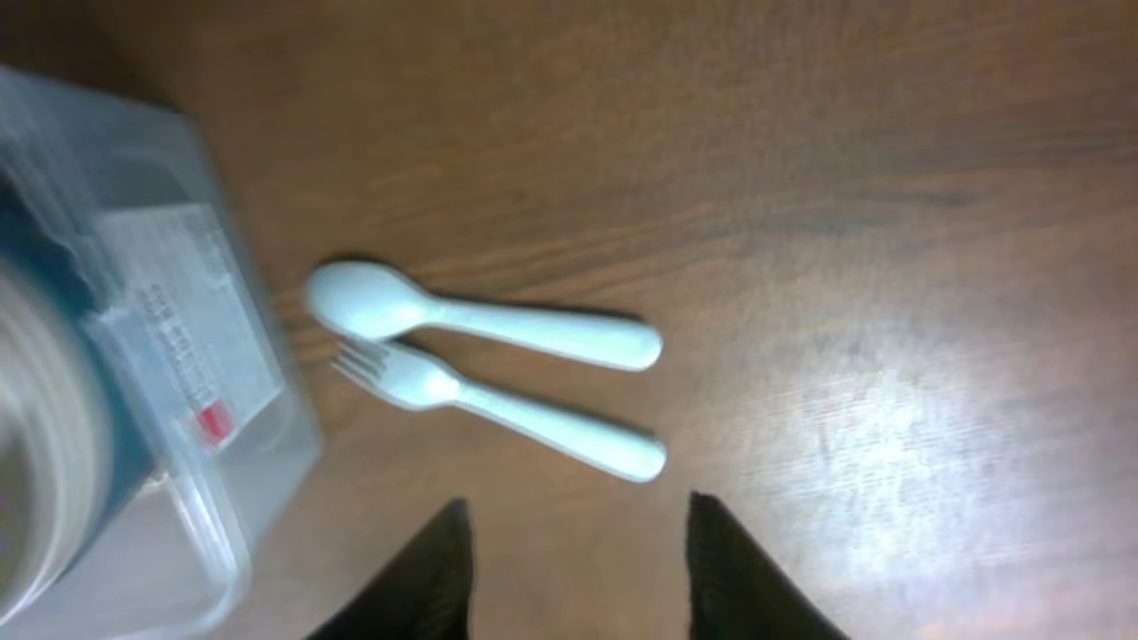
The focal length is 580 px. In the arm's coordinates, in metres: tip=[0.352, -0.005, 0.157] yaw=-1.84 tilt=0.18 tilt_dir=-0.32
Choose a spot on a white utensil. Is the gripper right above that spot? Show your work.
White utensil: at (368, 303)
Spot straight below the gripper: (562, 302)
Offset right in the image ≈ -0.086 m
Offset up in the image ≈ 0.000 m
Image right, in the arm's axes = (cos(yaw), sin(yaw)) = (cos(-1.84), sin(-1.84)) = (-0.266, -0.964)
Image up, in the arm's axes = (-sin(yaw), cos(yaw)) = (0.964, -0.266)
Move = offset right × image right + offset up × image up = -0.086 × (-0.266, -0.964) + 0.000 × (0.964, -0.266) = (0.023, 0.083) m
New position = tip + move = (0.352, -0.005) + (0.023, 0.083) = (0.375, 0.078) m
Length of the move = √(0.023² + 0.083²) = 0.086 m
Lined up (within 0.02 m)? 0.086 ≥ 0.02, so no
